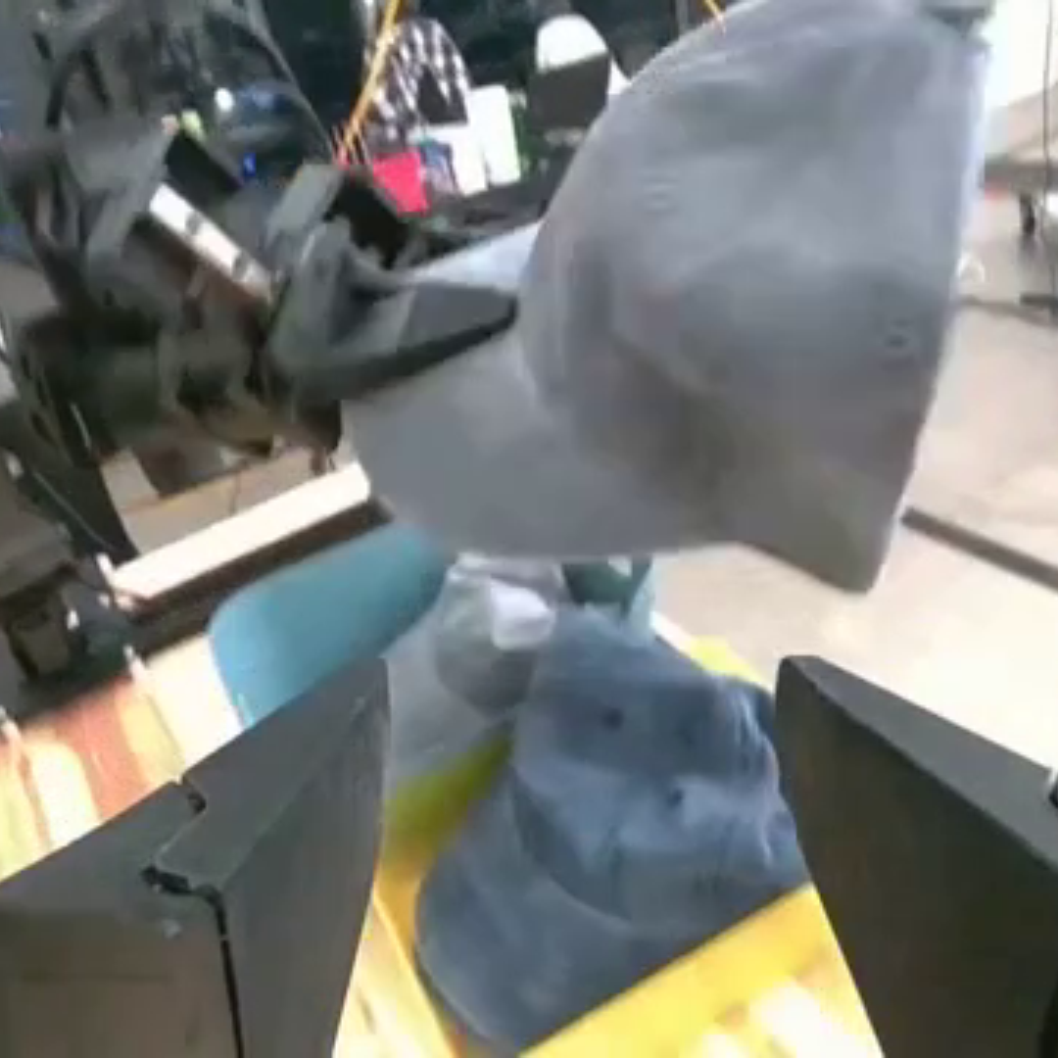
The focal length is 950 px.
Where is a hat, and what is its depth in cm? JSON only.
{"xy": [624, 847], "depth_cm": 45.3}
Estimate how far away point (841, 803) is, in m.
0.088
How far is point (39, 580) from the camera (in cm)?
75.0
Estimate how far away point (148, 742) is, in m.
0.739
